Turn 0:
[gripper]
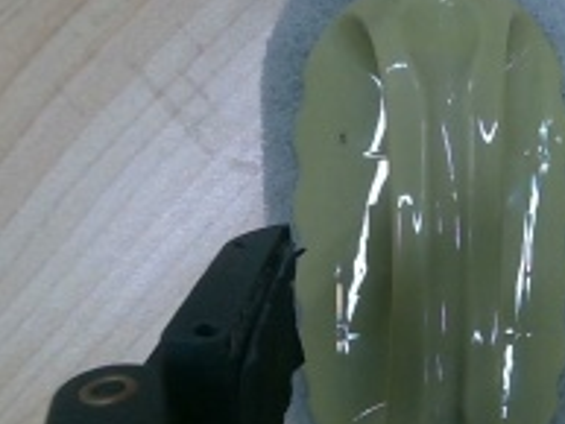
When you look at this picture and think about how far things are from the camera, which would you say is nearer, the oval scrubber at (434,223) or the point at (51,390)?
The oval scrubber at (434,223)
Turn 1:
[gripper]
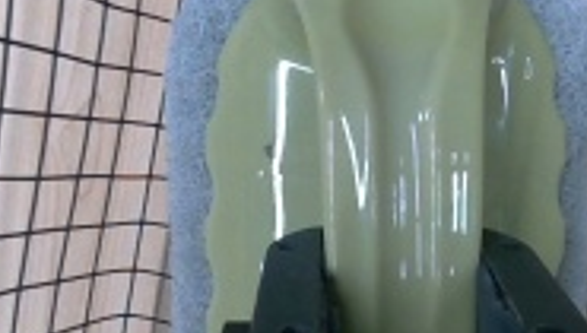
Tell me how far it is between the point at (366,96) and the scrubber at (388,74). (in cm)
0.4 cm
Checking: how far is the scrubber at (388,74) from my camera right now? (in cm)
9.0 cm
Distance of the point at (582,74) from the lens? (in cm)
10.5 cm
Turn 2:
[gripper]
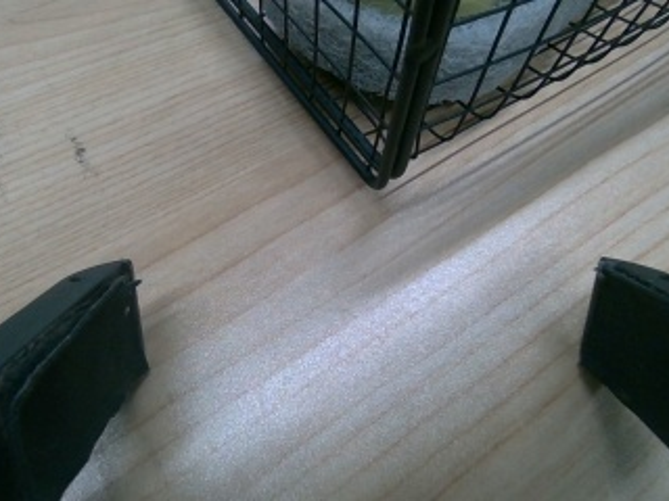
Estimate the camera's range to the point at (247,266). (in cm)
10.7 cm
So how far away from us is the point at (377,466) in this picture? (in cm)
8.9 cm
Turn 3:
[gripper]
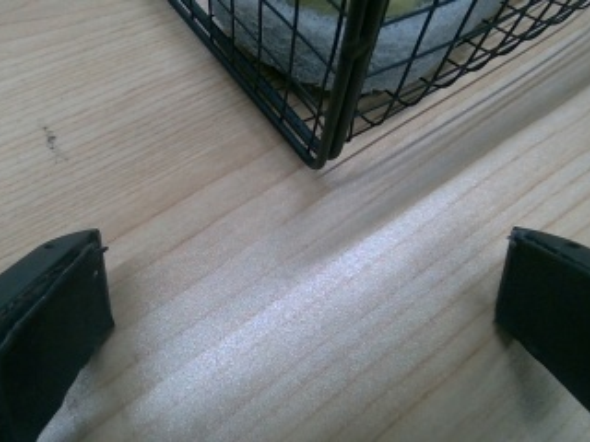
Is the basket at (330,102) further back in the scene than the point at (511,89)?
No
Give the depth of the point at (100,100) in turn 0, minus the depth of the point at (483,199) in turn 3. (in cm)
6.1 cm
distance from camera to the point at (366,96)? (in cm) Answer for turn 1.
8.9 cm
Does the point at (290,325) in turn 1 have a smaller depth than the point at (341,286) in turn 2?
Yes
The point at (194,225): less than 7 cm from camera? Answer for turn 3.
No
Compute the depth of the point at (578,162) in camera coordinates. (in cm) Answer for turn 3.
12.5 cm
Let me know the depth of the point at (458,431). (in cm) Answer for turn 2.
9.2 cm
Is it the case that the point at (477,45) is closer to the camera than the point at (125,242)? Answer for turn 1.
Yes
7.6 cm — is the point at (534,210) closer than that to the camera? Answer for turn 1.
No
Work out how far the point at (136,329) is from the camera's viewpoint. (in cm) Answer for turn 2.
8.1 cm
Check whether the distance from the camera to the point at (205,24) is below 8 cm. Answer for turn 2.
No
